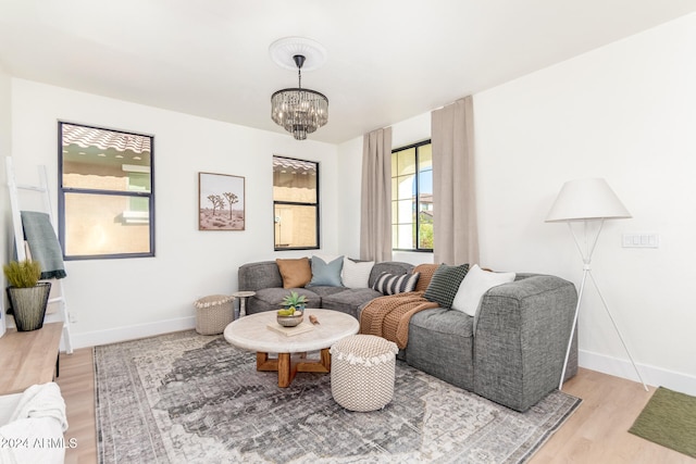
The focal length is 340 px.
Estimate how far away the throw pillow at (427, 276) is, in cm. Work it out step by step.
Opposite edges: (431, 263), (415, 291)
Actual size ≈ 33.7 cm
Size in the image = √((431 - 415)² + (291 - 263)²) = 32 px
Depth = focal length × actual size / size in the image = 340 × 33.7 / 32 = 358.1 cm
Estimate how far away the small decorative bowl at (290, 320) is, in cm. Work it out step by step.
Opposite edges: (276, 321), (303, 318)
Actual size ≈ 19.8 cm
Size in the image = √((303 - 276)² + (321 - 318)²) = 27 px
Depth = focal length × actual size / size in the image = 340 × 19.8 / 27 = 249.3 cm
